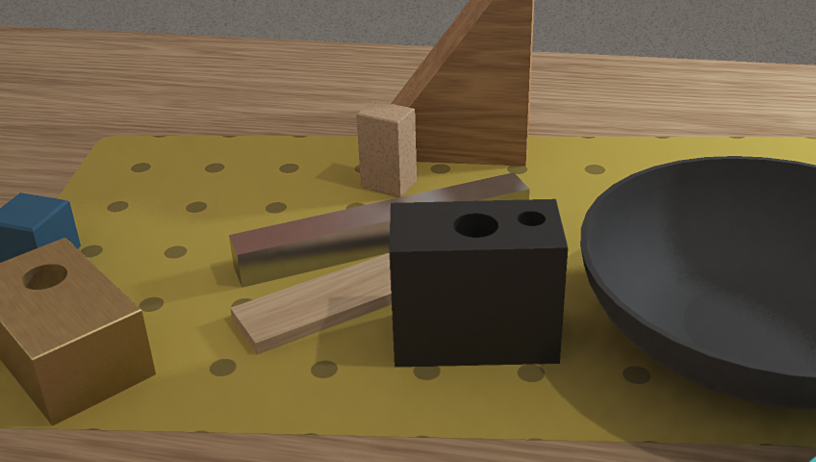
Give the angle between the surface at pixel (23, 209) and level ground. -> Approximately 0°
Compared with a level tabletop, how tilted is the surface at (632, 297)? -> Approximately 36°
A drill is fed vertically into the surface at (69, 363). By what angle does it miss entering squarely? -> Approximately 90°
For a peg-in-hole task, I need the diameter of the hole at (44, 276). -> Approximately 0.021 m
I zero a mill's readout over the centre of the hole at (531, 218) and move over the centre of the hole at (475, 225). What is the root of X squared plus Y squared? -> Approximately 0.026 m
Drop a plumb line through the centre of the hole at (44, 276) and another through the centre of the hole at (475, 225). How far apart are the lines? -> Approximately 0.207 m
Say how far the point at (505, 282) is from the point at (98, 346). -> Approximately 0.185 m
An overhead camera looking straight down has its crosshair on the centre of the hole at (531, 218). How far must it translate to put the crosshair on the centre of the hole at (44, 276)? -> Approximately 0.233 m
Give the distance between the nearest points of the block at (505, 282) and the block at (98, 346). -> Approximately 0.114 m
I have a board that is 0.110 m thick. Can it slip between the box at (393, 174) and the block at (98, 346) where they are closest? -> Yes
